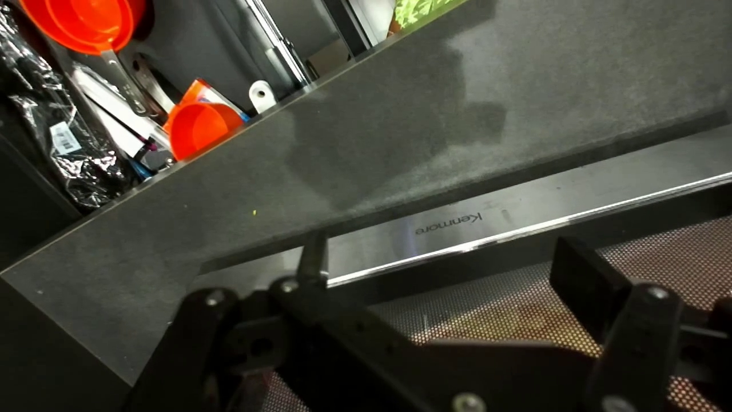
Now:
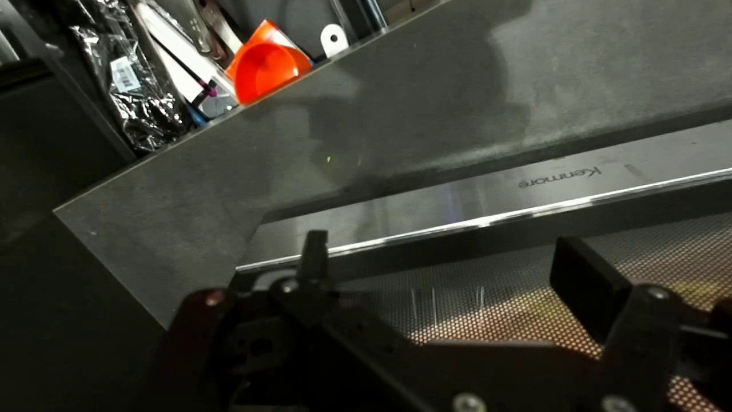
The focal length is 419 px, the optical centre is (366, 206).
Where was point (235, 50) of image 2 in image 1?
[169, 110]
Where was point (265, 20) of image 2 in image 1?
[196, 80]
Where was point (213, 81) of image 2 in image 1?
[151, 138]
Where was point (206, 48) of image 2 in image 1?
[141, 109]
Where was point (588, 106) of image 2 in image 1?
[477, 155]
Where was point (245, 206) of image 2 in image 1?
[183, 257]
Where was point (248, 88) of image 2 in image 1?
[185, 144]
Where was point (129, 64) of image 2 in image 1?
[68, 128]
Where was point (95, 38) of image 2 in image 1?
[34, 104]
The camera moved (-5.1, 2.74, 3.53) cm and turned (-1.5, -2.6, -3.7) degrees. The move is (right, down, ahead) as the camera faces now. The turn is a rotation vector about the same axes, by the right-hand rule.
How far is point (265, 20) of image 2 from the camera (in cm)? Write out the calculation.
Match in image 1: (196, 80)
Lens distortion: small
Without the rotation = (196, 80) rotated by (1.5, 2.6, 3.7) degrees = (225, 60)
Disparity in x = 225 - 265 = -40 px
Pixels from centre = 225 - 366 = -141 px
Depth = (focal length * move right - pixels from centre * move ahead) / disparity = (419 * (-5.1) - (-141) * 3.53) / (-40) = (-2136.9 - (-497.73)) / (-40) = -1639.17 / (-40) = 41.0 cm
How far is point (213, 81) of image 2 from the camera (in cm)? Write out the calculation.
Match in image 1: (151, 138)
Lens distortion: small
Without the rotation = (151, 138) rotated by (1.5, 2.6, 3.7) degrees = (179, 115)
Disparity in x = 179 - 213 = -34 px
Pixels from centre = 179 - 366 = -187 px
Depth = (focal length * move right - pixels from centre * move ahead) / disparity = (419 * (-5.1) - (-187) * 3.53) / (-34) = (-2136.9 - (-660.11)) / (-34) = -1476.79 / (-34) = 43.4 cm
